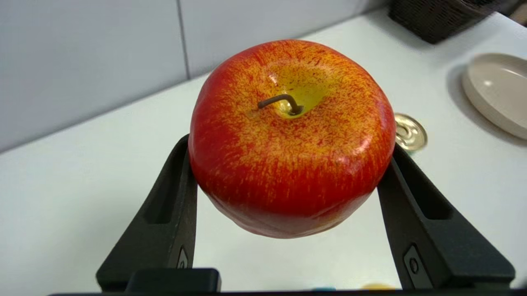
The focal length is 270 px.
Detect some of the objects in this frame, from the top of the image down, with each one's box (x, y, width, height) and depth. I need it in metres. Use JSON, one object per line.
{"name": "dark brown woven basket", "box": [389, 0, 113, 44], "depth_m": 0.536}
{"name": "beige plate", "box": [462, 53, 65, 86], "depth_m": 0.515}
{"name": "metal can", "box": [394, 113, 33, 40], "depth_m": 0.381}

